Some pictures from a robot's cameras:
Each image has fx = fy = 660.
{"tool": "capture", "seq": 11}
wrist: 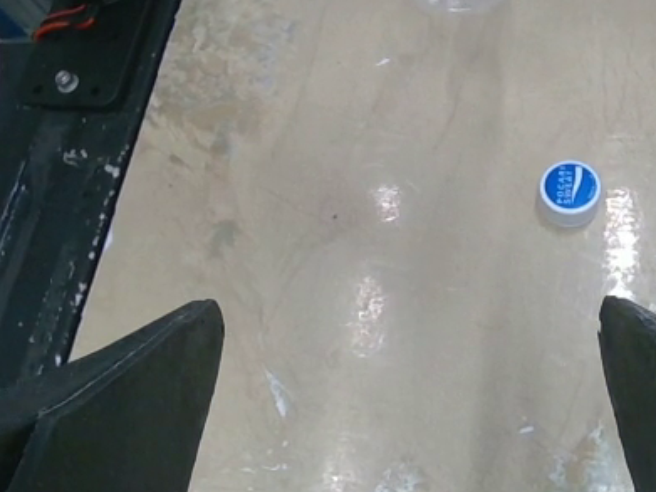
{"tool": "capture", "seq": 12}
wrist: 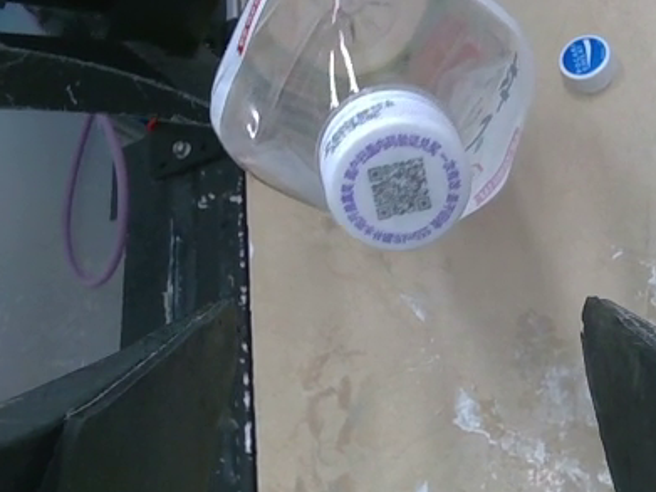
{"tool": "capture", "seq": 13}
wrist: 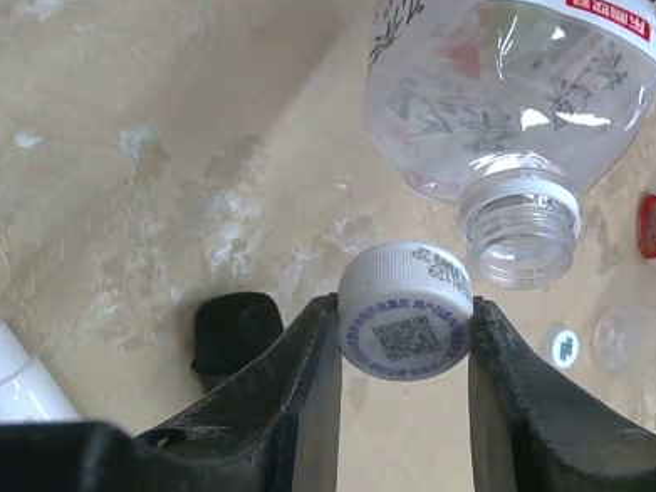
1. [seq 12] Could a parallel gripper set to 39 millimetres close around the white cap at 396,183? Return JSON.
{"result": true}
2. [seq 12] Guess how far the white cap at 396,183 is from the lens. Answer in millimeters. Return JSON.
{"result_mm": 126}
